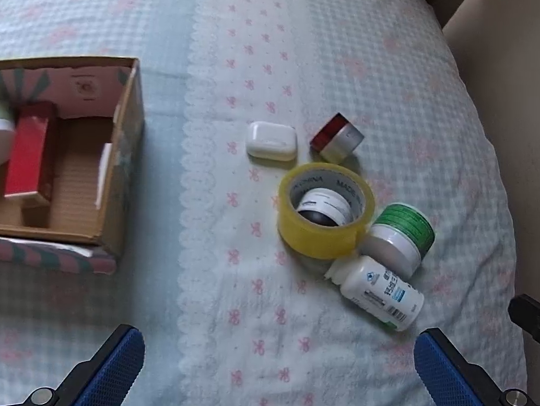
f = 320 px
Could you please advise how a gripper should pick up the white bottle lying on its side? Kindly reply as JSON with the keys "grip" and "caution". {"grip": "close the jaws gently across the middle of the bottle's body", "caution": "avoid squeezing hard or knocking the items beside it"}
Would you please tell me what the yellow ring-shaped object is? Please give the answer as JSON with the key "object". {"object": "roll of tape"}
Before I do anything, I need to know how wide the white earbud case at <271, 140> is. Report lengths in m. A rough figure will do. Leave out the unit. 0.06
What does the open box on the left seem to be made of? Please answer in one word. Cardboard
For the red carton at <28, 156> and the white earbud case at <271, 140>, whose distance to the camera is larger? white earbud case
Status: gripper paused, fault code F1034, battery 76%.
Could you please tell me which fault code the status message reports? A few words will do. Fault code F1034
